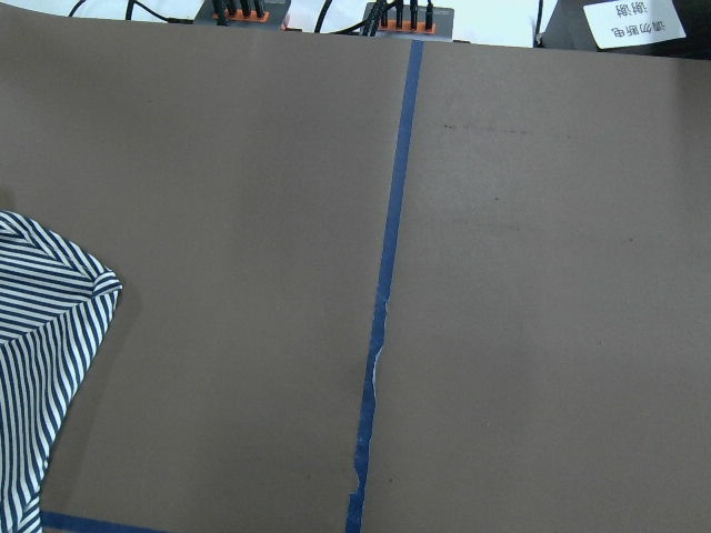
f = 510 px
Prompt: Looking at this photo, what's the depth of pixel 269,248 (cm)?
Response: Around 39.0 cm.

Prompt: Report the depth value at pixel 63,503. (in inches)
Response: 13.7 in from the camera.

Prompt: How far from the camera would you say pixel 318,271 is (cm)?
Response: The camera is 38.3 cm from pixel 318,271.

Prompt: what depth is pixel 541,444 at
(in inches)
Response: Roughly 13.4 in.

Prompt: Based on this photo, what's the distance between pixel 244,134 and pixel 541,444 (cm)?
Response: Estimated: 31.9 cm.

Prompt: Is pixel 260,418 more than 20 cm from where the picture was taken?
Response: Yep

